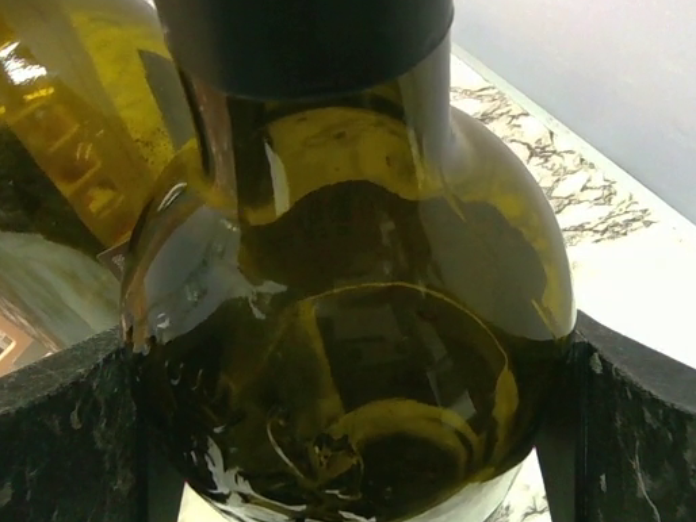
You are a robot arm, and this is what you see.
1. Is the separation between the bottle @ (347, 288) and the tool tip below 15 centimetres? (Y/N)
Y
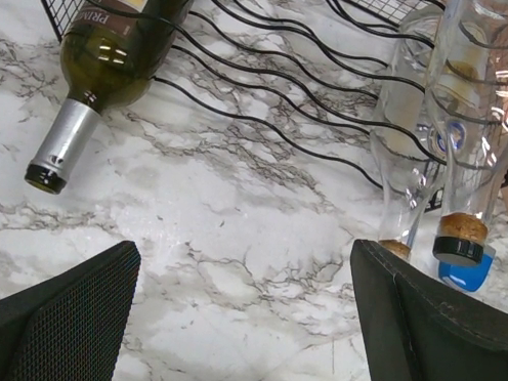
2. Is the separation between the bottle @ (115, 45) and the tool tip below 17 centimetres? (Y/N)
N
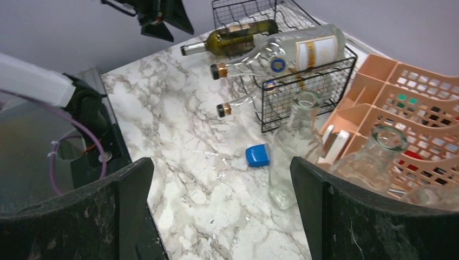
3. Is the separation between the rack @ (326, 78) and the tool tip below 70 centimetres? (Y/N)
Y
